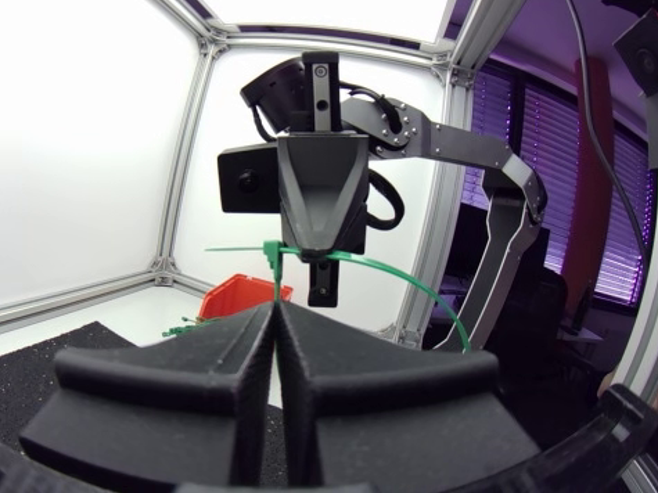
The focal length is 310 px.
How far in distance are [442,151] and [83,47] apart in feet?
2.149

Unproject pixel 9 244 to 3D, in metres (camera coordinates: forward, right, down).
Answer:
(0.344, -0.567, 0.011)

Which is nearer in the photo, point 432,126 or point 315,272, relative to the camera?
point 315,272

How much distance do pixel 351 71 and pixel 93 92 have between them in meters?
0.647

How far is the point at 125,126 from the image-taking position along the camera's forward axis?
0.586 meters

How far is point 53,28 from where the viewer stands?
28.5 cm

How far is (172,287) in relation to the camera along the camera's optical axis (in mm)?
843

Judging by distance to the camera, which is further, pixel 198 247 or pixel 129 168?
pixel 198 247

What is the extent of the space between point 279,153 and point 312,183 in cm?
2.5

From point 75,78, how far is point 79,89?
0.027 m

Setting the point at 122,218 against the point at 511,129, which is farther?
the point at 511,129

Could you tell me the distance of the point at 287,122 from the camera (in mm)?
242

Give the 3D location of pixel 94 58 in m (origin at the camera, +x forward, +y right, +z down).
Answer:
(0.417, -0.459, -0.380)

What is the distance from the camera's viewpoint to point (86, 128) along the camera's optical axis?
470mm

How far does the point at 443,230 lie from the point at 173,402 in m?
0.771

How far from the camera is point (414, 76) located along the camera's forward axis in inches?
29.18

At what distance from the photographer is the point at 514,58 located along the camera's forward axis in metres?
1.901

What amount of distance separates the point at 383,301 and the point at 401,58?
64.1 centimetres

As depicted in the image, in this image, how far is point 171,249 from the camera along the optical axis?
86.4cm

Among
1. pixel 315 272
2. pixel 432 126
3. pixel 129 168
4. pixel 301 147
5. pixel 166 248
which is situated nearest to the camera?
pixel 301 147

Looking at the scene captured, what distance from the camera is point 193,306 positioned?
76.3 cm

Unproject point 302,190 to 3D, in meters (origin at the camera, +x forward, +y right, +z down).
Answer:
(0.145, -0.012, -0.026)

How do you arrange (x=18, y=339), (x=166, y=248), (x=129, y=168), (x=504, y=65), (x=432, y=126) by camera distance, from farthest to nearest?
(x=504, y=65), (x=166, y=248), (x=129, y=168), (x=18, y=339), (x=432, y=126)
